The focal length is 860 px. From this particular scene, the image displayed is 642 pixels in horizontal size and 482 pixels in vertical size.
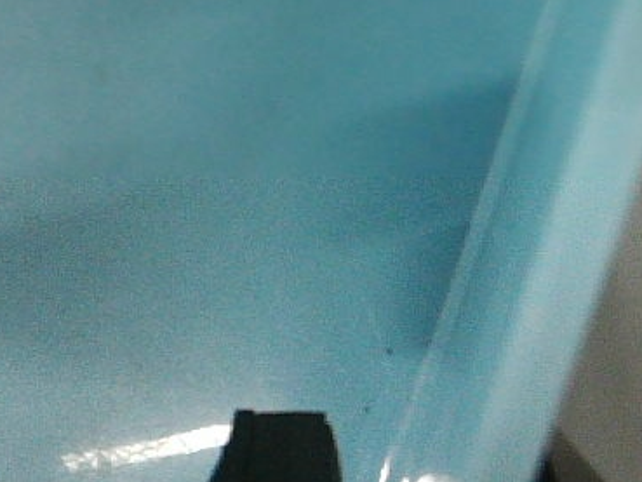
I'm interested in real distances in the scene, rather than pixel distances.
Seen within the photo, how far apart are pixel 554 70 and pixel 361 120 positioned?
0.041m

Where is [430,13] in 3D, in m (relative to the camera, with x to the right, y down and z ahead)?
(0.023, -0.048, 0.178)

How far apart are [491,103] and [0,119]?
0.102 m

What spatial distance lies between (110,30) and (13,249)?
51mm

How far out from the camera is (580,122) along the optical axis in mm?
159

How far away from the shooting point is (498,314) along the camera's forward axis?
16.0cm

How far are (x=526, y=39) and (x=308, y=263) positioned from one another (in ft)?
0.218

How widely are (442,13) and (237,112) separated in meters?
0.048

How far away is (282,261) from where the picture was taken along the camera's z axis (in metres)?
0.188

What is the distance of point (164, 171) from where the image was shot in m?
0.184

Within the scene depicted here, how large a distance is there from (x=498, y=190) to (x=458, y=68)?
2.7 cm

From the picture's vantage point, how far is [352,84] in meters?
0.180

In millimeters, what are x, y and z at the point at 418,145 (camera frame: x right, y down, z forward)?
(21, -21, 183)

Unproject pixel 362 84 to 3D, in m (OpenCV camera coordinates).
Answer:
(0.009, -0.033, 0.180)

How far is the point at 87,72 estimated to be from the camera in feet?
0.598

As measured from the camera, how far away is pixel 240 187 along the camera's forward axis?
18.4 centimetres

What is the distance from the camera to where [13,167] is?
0.613ft

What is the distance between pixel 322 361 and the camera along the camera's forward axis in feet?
0.623
